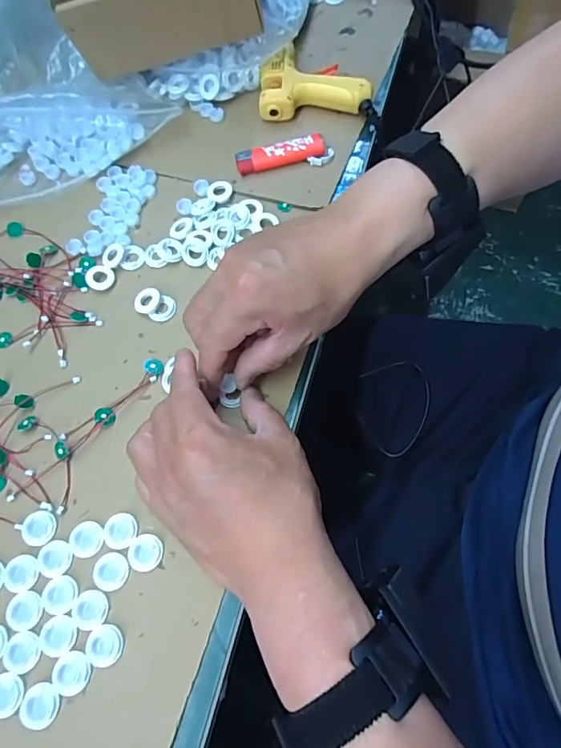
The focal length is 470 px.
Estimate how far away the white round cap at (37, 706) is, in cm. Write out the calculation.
Edge pixels: (39, 682), (39, 730)
True span ≈ 2.9 cm
Span in the image = 730 − 682 = 48 px
Depth = focal length × true span ÷ span in the image = 470 × 2.9 ÷ 48 = 28.4 cm
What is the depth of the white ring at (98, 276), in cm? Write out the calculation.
Edge pixels: (85, 278), (115, 278)
True span ≈ 2.6 cm
Span in the image = 115 − 85 = 30 px
Depth = focal length × true span ÷ span in the image = 470 × 2.6 ÷ 30 = 40.7 cm
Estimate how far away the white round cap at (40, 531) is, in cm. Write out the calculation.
Edge pixels: (38, 510), (38, 547)
True span ≈ 2.5 cm
Span in the image = 547 − 510 = 37 px
Depth = focal length × true span ÷ span in the image = 470 × 2.5 ÷ 37 = 31.8 cm
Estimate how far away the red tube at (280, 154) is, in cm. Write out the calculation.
Edge pixels: (236, 165), (325, 143)
True span ≈ 8.4 cm
Span in the image = √((325 − 236)² + (165 − 143)²) = 92 px
Depth = focal length × true span ÷ span in the image = 470 × 8.4 ÷ 92 = 42.9 cm
